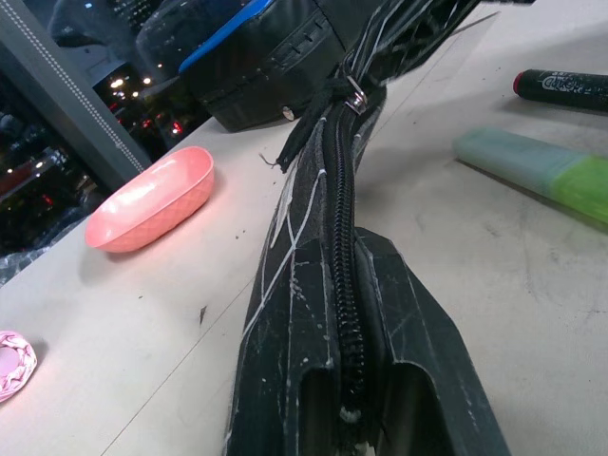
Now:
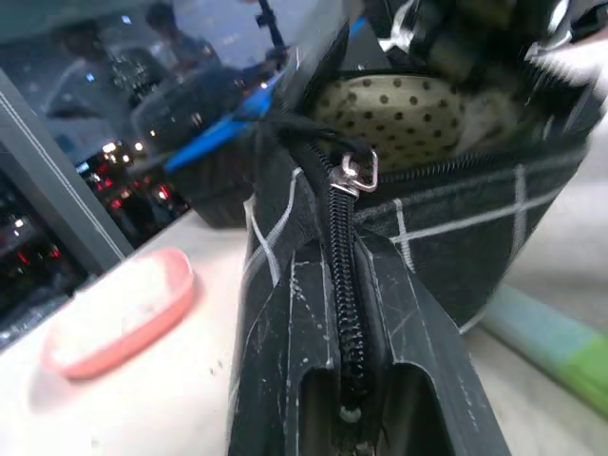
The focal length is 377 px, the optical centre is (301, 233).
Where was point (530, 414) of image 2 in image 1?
[519, 229]
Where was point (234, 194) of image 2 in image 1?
[248, 88]
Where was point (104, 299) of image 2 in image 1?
[133, 195]
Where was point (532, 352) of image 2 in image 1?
[527, 185]
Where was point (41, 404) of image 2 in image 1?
[90, 279]
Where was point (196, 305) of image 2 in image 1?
[218, 193]
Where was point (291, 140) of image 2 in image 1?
moved
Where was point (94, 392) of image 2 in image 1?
[134, 266]
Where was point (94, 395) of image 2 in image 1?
[134, 267]
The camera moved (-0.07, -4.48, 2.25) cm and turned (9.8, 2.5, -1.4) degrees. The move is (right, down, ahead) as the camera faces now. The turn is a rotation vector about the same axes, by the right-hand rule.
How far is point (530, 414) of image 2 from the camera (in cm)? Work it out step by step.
Same point in image 1: (519, 229)
Lens distortion: small
Without the rotation = (519, 229) rotated by (-9.8, -2.5, 1.4) degrees = (500, 298)
Parallax in y = 298 - 414 = -116 px
Pixels from centre = 298 - 233 = 65 px
Depth = (focal length × move down - pixels from centre × move ahead) / parallax = (377 × (-4.48) - 65 × 2.25) / (-116) = (-1688.96 - 146.25) / (-116) = -1835.21 / (-116) = 15.8 cm
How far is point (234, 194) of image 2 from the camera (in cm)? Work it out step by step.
Same point in image 1: (248, 88)
Lens distortion: small
Without the rotation = (248, 88) rotated by (-9.8, -2.5, 1.4) degrees = (237, 156)
Parallax in y = 156 - 194 = -38 px
Pixels from centre = 156 - 233 = -77 px
Depth = (focal length × move down - pixels from centre × move ahead) / parallax = (377 × (-4.48) - (-77) × 2.25) / (-38) = (-1688.96 - (-173.25)) / (-38) = -1515.71 / (-38) = 39.9 cm
